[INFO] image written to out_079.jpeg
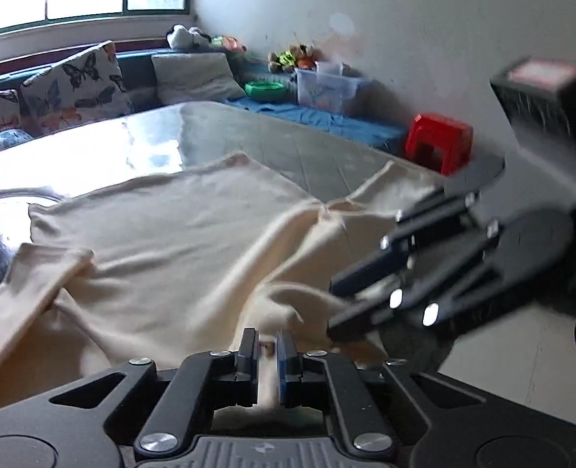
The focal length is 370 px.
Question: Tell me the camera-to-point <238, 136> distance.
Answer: 59.3 cm

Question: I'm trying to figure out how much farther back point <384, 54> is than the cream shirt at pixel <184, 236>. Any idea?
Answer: 173.9 cm

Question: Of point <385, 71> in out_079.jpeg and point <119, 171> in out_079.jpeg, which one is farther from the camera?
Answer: Point <385, 71> in out_079.jpeg

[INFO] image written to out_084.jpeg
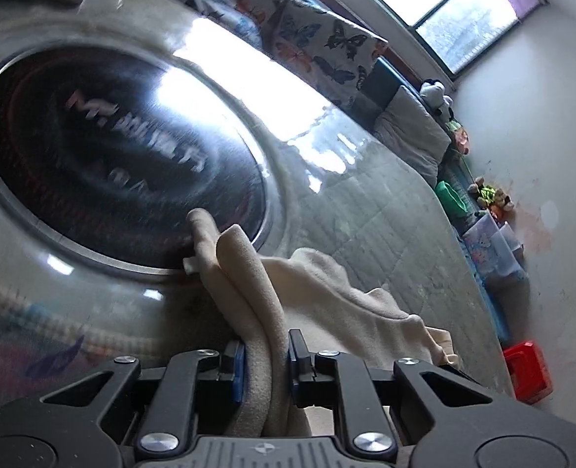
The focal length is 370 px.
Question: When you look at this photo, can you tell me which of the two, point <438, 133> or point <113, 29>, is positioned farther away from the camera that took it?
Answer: Point <438, 133>

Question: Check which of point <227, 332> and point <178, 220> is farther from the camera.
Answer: Point <178, 220>

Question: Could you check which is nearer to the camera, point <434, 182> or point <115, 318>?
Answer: Point <115, 318>

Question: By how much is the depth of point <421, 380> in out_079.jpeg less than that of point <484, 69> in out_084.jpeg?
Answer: 264.3 cm

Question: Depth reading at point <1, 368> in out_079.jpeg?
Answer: 15.4 cm

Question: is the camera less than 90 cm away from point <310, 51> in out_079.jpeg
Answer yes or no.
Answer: No

